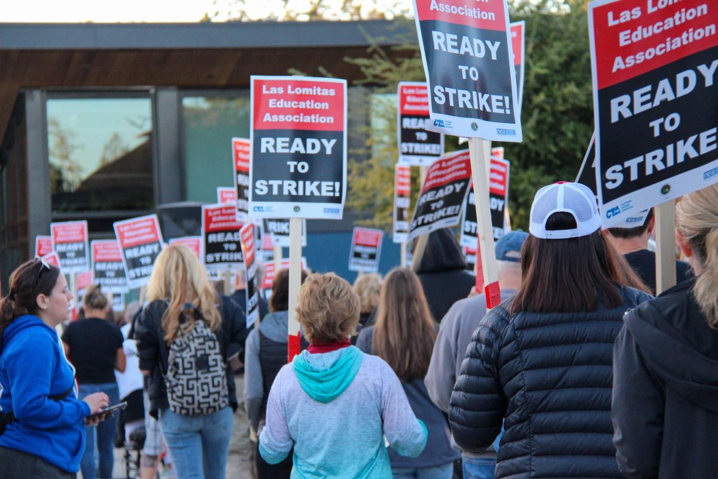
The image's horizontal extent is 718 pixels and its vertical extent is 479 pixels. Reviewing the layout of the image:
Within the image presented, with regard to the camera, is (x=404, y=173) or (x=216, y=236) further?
(x=404, y=173)

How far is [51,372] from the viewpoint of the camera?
8242 millimetres

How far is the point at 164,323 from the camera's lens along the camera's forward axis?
11.4 metres

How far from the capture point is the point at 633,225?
24.2 feet

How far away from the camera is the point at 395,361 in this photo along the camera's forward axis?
9462 mm

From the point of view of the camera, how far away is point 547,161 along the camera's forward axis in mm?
31855

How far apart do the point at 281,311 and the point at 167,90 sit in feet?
103

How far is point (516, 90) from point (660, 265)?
237 centimetres

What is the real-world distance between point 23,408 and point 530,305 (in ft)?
12.0

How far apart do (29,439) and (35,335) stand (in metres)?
0.51

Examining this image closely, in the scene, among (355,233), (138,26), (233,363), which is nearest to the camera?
(233,363)

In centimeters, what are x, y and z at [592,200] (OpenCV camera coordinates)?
(74, -12, 527)

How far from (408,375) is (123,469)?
34.7ft

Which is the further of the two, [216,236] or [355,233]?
[355,233]

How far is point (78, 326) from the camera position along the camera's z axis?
631 inches

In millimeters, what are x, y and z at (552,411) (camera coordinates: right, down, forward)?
(574, 509, 4941)

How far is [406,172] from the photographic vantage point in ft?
72.7

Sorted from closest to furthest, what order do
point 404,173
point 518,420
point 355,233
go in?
point 518,420
point 404,173
point 355,233

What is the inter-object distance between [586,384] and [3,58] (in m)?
34.6

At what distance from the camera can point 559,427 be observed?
194 inches

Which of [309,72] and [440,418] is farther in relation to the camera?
[309,72]

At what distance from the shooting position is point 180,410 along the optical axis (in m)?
11.3

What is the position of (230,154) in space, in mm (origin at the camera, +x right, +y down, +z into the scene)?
(-3333, -2199, 43241)
